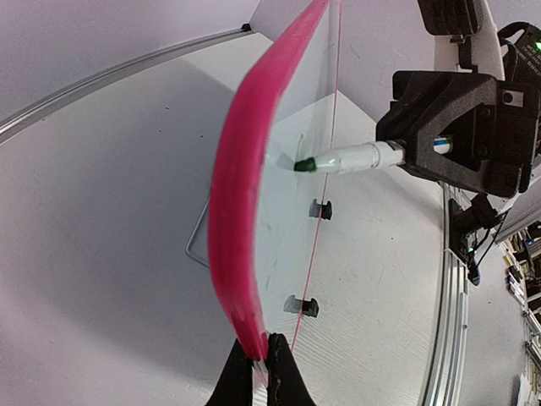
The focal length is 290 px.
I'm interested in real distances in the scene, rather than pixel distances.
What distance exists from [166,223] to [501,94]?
0.330m

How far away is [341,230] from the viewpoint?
1.451ft

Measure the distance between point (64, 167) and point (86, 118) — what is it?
0.087 meters

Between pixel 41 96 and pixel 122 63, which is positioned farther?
pixel 122 63

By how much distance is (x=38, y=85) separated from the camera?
1.006 feet

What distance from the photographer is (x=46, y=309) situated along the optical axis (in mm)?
207

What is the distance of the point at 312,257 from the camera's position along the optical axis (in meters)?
0.382

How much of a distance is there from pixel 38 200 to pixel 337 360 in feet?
1.330

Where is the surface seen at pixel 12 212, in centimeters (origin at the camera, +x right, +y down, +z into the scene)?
(-27.5, 1.6, 23.2)

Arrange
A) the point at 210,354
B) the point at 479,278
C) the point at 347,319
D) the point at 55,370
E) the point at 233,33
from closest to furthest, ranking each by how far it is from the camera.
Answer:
the point at 55,370, the point at 210,354, the point at 347,319, the point at 479,278, the point at 233,33

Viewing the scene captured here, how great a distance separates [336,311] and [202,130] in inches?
12.73

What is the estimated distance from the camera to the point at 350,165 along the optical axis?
89 mm

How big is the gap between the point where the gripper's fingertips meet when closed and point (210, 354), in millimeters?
207

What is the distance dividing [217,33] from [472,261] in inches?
34.39

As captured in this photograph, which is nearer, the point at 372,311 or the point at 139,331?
the point at 139,331

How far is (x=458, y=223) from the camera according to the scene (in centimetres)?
61.1

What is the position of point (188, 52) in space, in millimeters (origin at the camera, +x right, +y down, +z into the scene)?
(-155, -301, 533)

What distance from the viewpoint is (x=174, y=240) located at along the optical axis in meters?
0.311

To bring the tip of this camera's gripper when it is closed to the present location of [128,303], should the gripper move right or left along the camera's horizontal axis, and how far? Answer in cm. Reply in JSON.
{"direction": "left", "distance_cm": 13.4}

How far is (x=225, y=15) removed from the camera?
626mm

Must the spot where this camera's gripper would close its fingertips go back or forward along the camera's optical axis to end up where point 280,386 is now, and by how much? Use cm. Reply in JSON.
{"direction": "back", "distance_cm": 3.2}

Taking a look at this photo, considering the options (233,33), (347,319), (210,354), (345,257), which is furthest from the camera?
(233,33)

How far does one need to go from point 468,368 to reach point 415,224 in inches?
13.08

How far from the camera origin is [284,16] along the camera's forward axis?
706mm

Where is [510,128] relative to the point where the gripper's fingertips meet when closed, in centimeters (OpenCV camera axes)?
(14.0, -9.2, 2.5)

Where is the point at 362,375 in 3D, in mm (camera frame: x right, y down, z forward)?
(131, 236, 317)

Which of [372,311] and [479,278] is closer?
[372,311]
